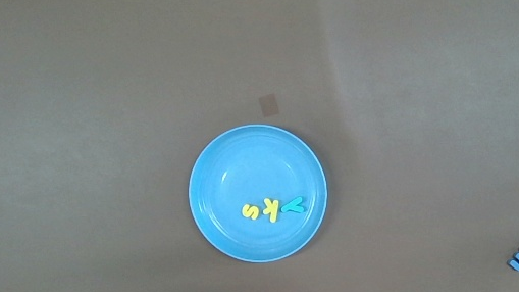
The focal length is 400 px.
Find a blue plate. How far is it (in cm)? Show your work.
Pixel: (257, 187)
Opposite edges: (189, 193), (326, 193)
Apparent size = 326 - 189 = 137 px
Physical size ≈ 19.8 cm
Distance = focal length × physical size / apparent size = 400 × 19.8 / 137 = 57.8 cm
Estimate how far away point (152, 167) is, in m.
0.591
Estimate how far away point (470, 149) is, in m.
0.577
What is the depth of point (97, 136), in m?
0.588
